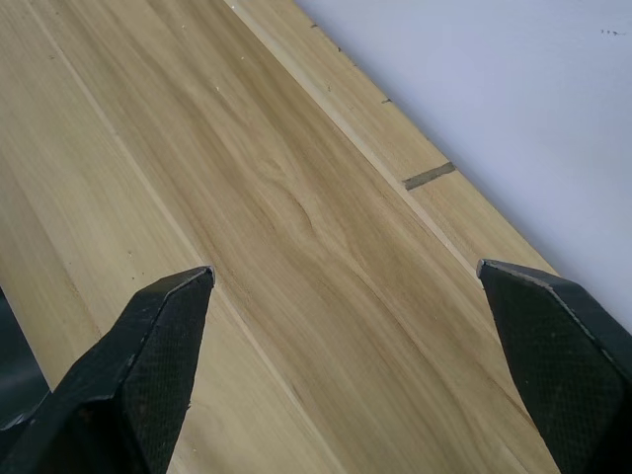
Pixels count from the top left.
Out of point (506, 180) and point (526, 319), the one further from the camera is point (506, 180).
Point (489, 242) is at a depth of 11 inches.
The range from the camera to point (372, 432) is 9 inches.
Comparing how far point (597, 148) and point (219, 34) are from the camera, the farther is point (219, 34).
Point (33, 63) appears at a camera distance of 12 inches.
